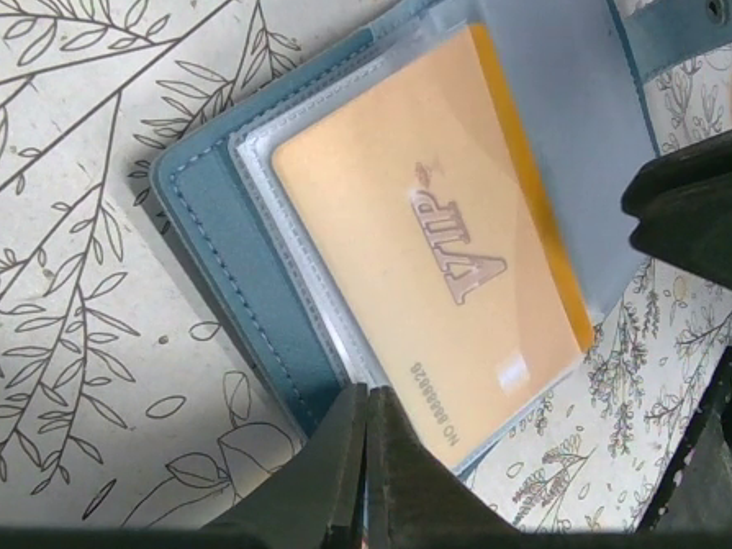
With the point at <125, 131> as zero, what's the depth of the point at <726, 74>? Tell me briefly. Answer: 0.155 m.
With the point at <289, 159> as zero, what's the depth of the point at <588, 387>? Tell me briefly. Answer: 0.080 m.
With the point at <683, 240> as zero, what's the depth of the point at <613, 274>? Tell me briefly. Answer: 0.062 m.
Can you tell how far the point at <41, 297> is from the camera? Answer in a sentence. Answer: The point at <41, 297> sits about 0.113 m away.
